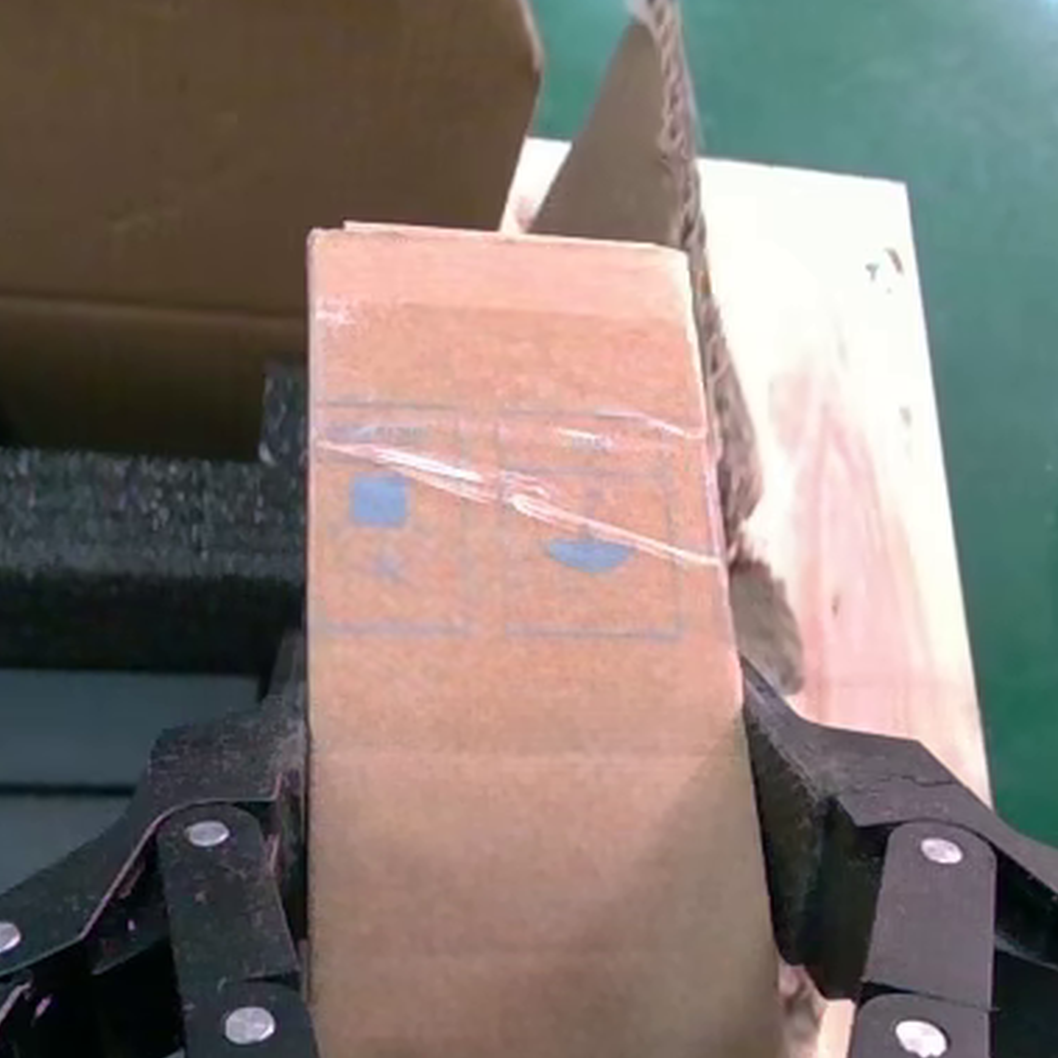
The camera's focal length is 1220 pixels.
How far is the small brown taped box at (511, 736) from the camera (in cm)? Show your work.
Physical size ≈ 5.1 cm
Endpoints: (314, 759), (738, 710)
Apparent size = √((738 − 314)² + (759 − 710)²) = 427 px
Distance = focal length × physical size / apparent size = 1220 × 5.1 / 427 = 14.6 cm
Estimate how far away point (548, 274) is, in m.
0.17
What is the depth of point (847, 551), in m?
1.09
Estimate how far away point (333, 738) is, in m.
0.14
